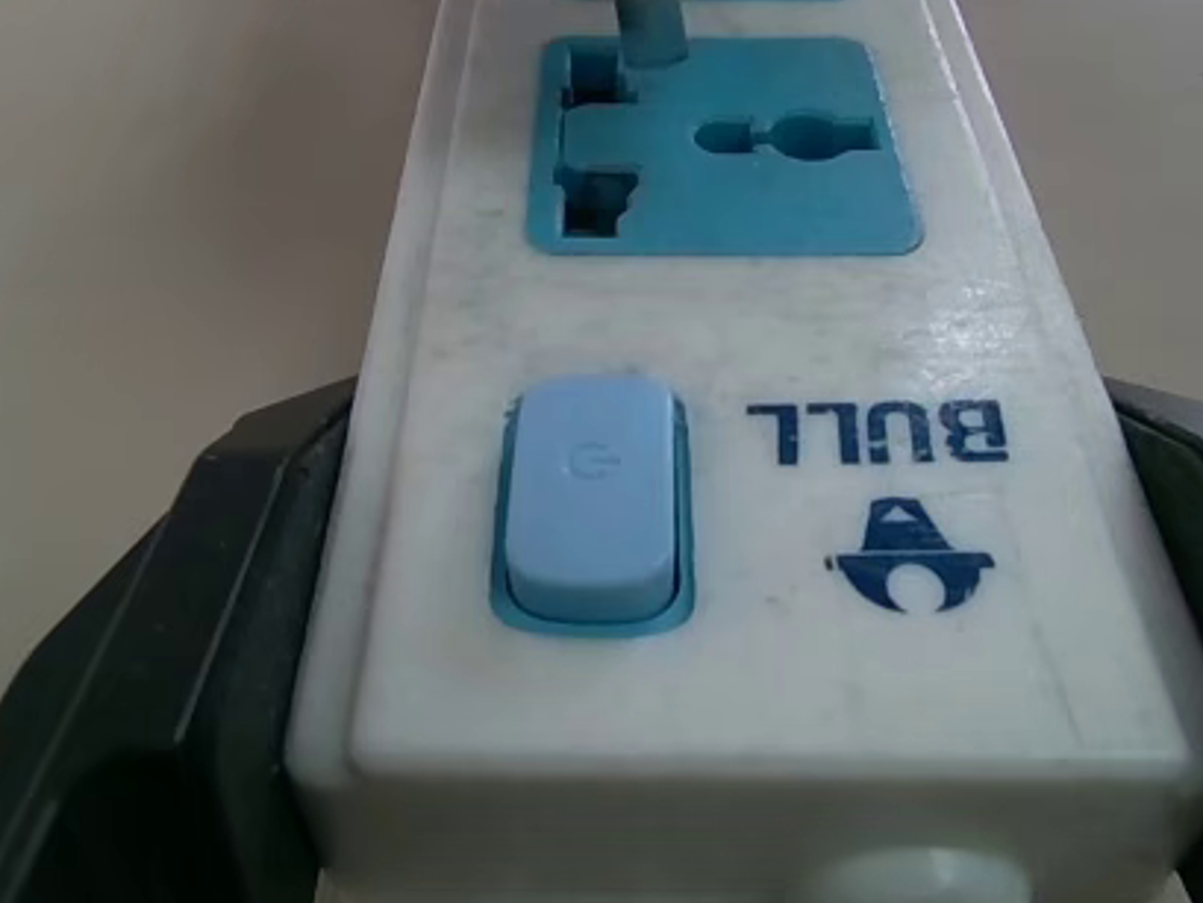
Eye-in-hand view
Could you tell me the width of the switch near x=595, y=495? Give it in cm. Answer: Best guess: 1.2cm.
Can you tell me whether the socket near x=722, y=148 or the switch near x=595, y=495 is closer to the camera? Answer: The switch, I think.
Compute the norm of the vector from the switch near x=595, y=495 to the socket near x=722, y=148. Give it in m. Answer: Around 0.047m.
